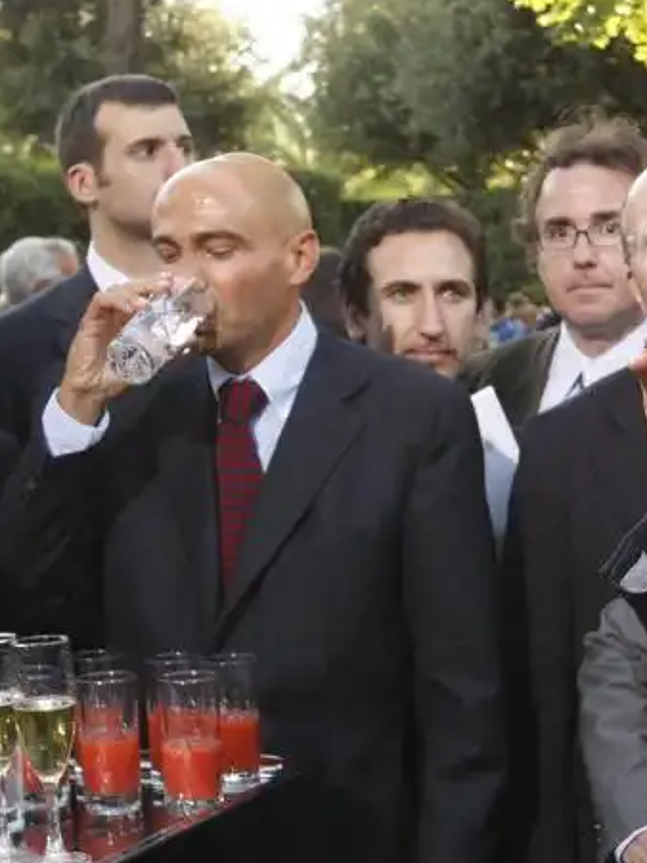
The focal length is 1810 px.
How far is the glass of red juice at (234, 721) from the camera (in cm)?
345.5
